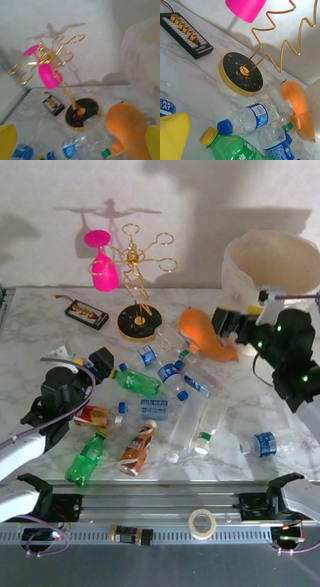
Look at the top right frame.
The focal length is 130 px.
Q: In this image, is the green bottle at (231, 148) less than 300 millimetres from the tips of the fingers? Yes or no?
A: yes
